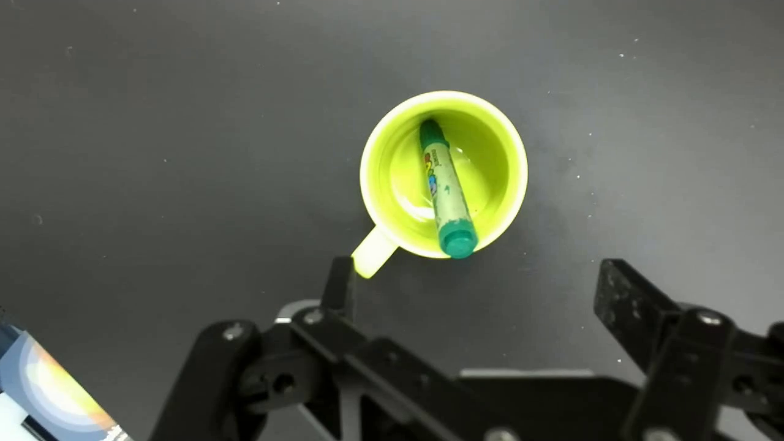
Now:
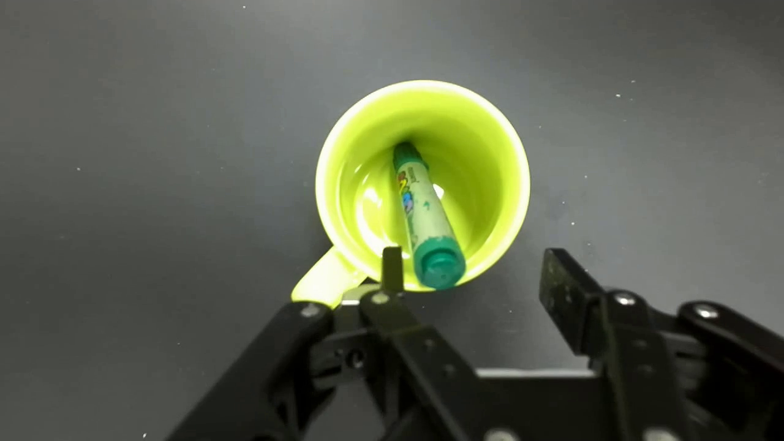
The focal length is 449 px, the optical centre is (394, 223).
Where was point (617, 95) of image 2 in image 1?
[619, 55]
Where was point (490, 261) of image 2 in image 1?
[498, 233]
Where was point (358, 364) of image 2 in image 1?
on the gripper
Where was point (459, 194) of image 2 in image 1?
[478, 159]
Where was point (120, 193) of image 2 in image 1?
[199, 178]
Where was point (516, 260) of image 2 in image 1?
[528, 211]
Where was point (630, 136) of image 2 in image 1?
[632, 92]
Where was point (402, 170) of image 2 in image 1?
[427, 151]
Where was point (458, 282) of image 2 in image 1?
[475, 249]
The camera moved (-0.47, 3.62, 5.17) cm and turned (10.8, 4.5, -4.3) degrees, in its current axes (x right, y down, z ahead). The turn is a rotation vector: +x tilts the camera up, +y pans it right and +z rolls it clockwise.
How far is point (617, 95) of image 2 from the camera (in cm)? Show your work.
Same point in image 1: (619, 55)
Lens distortion: small
Without the rotation = (619, 55) rotated by (-10.8, -4.5, 4.3) degrees = (575, 165)
Shift in y = 165 − 95 = 70 px
Pixels from centre = 165 − 223 = -58 px
Depth = (focal length × move down − pixels from centre × move ahead) ÷ shift = (449 × 3.62 − (-58) × 5.17) ÷ 70 = (1625.38 − (-299.86)) ÷ 70 = 1925.24 ÷ 70 = 27.5 cm
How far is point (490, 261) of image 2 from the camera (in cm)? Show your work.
Same point in image 1: (498, 233)
Lens distortion: small
Without the rotation = (498, 233) rotated by (-10.8, -4.5, 4.3) degrees = (459, 325)
Shift in y = 325 − 261 = 64 px
Pixels from centre = 325 − 223 = 102 px
Depth = (focal length × move down − pixels from centre × move ahead) ÷ shift = (449 × 3.62 − 102 × 5.17) ÷ 64 = (1625.38 − 527.34) ÷ 64 = 1098.04 ÷ 64 = 17.2 cm
